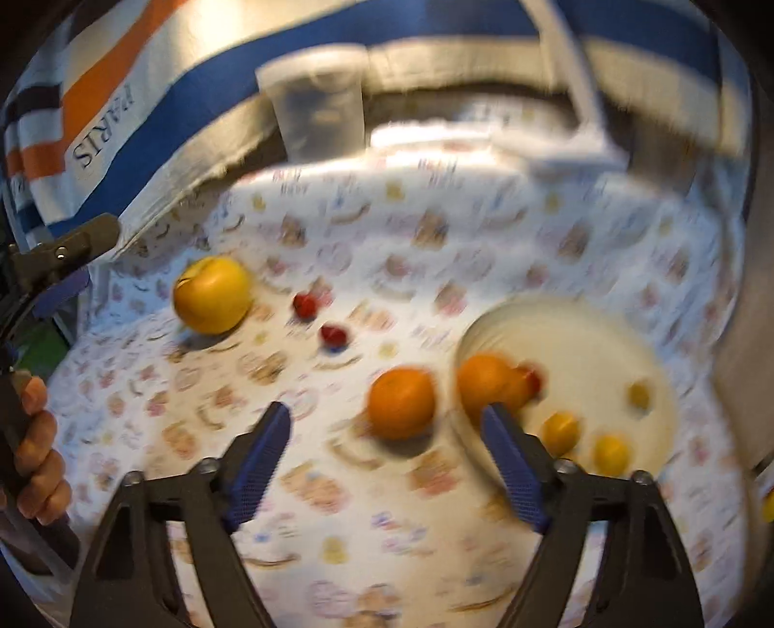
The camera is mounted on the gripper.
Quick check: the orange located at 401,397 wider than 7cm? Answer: No
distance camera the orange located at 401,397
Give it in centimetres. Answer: 17.7cm from the camera.
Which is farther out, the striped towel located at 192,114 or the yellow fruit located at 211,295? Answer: I think the yellow fruit.
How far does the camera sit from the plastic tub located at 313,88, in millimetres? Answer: Looks like 181mm.
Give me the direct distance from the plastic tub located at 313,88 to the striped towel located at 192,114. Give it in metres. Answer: It's about 0.112m.
